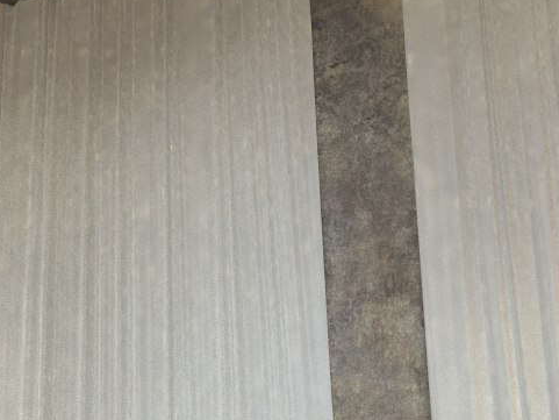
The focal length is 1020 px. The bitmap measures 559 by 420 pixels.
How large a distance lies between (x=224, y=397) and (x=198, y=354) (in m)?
0.54

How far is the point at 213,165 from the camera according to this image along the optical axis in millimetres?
10750

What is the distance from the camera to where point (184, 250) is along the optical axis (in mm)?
10455

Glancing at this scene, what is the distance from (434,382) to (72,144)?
188 inches

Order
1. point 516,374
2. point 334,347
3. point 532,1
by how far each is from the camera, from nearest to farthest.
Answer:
point 516,374
point 334,347
point 532,1

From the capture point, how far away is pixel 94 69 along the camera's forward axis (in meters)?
11.7

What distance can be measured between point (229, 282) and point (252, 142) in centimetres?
152

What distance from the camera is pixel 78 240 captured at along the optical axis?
10.8 meters

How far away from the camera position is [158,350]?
33.1 feet

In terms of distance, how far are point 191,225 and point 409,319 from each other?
245cm

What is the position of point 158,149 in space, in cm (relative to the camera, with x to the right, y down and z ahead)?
(-129, -63, 1102)

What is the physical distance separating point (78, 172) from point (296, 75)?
8.36 ft

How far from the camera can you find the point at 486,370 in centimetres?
928

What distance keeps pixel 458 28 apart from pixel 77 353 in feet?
16.6

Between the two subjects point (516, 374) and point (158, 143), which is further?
point (158, 143)

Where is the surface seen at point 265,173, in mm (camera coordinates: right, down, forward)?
(-147, -353, 10548)

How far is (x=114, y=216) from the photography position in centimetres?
1081

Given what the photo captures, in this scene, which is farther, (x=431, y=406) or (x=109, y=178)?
(x=109, y=178)

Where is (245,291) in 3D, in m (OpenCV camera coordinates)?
(-0.33, 0.81, 10.13)

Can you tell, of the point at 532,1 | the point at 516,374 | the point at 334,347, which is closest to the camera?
the point at 516,374

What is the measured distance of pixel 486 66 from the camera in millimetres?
10509

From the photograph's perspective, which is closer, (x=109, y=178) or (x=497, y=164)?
(x=497, y=164)

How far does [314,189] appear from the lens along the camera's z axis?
10398mm
